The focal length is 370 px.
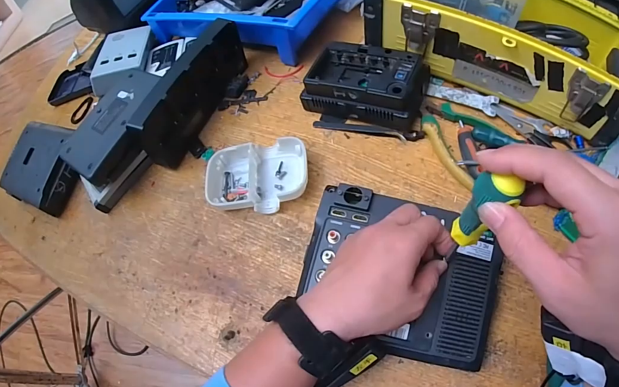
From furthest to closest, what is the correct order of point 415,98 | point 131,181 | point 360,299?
point 131,181 > point 415,98 > point 360,299

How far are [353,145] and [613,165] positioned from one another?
334mm

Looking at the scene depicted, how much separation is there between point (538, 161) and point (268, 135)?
0.358 metres

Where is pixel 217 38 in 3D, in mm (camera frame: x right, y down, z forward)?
(-130, -206, 448)

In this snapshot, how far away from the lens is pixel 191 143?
0.483 metres

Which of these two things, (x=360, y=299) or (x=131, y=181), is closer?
(x=360, y=299)

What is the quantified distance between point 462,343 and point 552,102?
1.028ft

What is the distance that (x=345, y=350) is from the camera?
0.833ft

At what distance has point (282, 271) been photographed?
0.388m

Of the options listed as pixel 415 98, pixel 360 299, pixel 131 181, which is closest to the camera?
pixel 360 299

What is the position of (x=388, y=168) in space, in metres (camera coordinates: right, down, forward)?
(0.091, -0.030, 0.420)

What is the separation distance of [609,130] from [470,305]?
0.991 feet

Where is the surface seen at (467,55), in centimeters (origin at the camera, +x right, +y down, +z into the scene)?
(18.0, -17.7, 39.6)

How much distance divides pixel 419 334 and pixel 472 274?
77 mm

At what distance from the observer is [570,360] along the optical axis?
0.171m

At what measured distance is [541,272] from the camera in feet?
0.529

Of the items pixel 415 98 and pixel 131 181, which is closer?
pixel 415 98

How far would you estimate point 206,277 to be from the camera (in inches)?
15.78

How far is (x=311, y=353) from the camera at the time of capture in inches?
9.35

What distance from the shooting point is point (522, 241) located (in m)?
0.169

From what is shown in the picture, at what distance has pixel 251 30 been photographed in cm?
47.1

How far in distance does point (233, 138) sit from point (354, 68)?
0.178 meters
